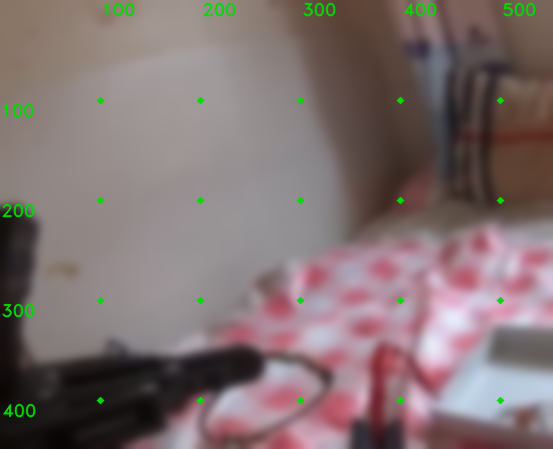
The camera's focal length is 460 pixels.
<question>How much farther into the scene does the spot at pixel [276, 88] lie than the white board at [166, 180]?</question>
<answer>237mm</answer>
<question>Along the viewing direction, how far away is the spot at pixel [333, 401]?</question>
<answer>573mm</answer>
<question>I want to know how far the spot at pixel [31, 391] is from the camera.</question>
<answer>173mm</answer>
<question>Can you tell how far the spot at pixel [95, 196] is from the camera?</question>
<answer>910mm</answer>
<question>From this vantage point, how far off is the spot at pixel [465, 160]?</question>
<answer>1192mm</answer>
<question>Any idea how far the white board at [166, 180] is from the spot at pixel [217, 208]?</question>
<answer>149mm</answer>
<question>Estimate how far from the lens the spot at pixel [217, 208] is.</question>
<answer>1100mm</answer>
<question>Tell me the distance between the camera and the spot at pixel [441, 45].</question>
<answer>1212mm</answer>
